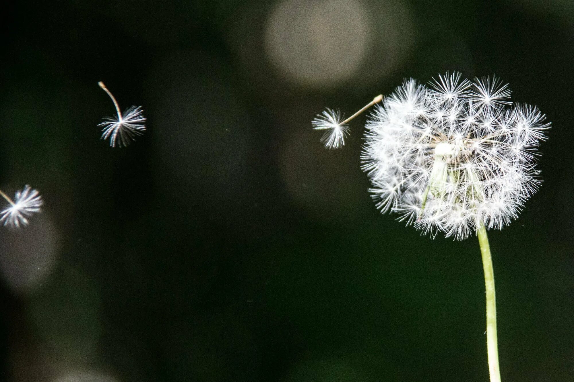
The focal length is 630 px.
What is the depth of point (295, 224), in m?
0.172
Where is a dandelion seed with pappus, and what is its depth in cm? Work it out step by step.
Pixel: (122, 123)
Edges: (100, 81), (128, 144)
Size in pixels = sqrt((128 - 100)**2 + (144 - 81)**2) = 69 px
Real size ~ 1.5 cm
Distance = focal length * real size / size in pixels = 630 * 1.5 / 69 = 13.7 cm
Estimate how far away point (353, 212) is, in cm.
17.0
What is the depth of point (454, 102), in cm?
11.0
